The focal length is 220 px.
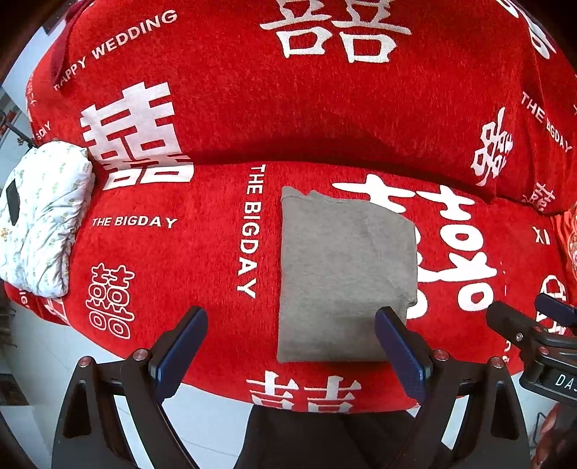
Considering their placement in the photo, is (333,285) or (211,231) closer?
(333,285)

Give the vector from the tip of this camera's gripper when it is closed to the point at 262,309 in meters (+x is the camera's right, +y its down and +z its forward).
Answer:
(-0.047, 0.078, 0.246)

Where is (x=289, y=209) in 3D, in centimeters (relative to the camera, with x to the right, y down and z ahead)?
(0.1, -6.5, 39.6)

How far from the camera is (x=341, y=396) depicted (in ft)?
1.087

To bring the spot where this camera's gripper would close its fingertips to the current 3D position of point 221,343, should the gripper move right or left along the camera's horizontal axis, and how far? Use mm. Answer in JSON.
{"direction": "left", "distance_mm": 123}

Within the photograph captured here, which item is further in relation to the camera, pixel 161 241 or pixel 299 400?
pixel 161 241

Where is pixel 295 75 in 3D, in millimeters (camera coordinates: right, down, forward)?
(12, -304, 313)

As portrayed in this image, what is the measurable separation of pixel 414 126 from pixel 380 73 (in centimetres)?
12.4

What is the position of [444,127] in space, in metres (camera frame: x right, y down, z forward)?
(0.313, -0.236, 0.320)

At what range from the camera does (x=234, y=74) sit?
32.3cm

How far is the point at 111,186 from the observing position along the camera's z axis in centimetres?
52.4

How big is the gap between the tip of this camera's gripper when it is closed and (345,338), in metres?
0.223

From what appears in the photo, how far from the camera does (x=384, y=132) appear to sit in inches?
14.37

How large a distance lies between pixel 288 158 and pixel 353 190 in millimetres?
168

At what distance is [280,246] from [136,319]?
0.367 metres

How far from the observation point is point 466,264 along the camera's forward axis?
372 millimetres

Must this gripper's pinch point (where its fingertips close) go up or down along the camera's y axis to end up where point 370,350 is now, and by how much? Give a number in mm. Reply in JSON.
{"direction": "down", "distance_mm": 127}

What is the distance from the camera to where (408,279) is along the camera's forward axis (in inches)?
12.94

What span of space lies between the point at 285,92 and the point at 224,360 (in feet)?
1.659

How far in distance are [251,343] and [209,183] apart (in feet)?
1.255

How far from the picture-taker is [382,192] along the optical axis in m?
0.454

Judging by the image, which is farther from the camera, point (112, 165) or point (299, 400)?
point (112, 165)

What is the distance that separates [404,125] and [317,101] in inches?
6.85

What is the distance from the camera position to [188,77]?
326 mm

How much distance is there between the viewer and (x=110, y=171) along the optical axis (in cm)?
53.8
